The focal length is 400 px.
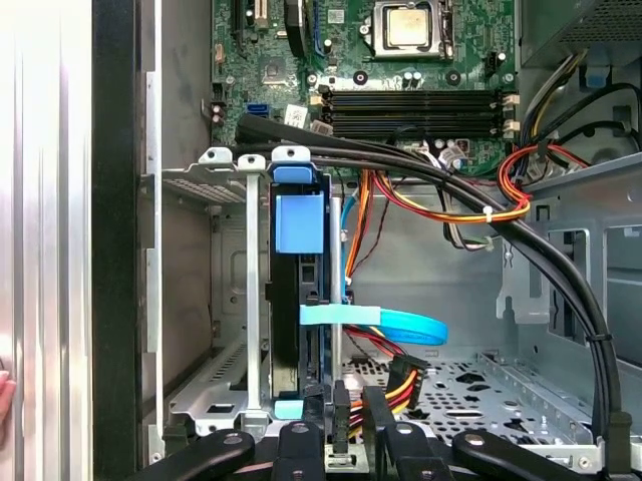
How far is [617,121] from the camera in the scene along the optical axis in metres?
0.32

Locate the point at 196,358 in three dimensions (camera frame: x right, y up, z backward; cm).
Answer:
(-8.7, -7.8, -27.3)

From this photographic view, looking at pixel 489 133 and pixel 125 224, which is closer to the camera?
pixel 125 224

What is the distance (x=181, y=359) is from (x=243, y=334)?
9.3 cm

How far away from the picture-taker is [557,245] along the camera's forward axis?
0.887ft

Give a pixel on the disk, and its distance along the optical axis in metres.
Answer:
(293, 312), 0.182 metres

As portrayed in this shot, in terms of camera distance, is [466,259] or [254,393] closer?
[254,393]

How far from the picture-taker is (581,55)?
301mm

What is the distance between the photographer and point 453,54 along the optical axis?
316 mm

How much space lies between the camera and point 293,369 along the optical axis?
0.18 metres

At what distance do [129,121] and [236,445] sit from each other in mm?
131

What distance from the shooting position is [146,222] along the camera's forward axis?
167 mm

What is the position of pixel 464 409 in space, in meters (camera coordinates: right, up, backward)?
(0.084, -0.096, -0.230)

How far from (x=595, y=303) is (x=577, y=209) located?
69mm

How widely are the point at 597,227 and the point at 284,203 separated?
0.588ft

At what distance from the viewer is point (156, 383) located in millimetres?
167

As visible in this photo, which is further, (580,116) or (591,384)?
(580,116)

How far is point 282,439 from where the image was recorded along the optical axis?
0.11 meters

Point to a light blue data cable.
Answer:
(386, 321)
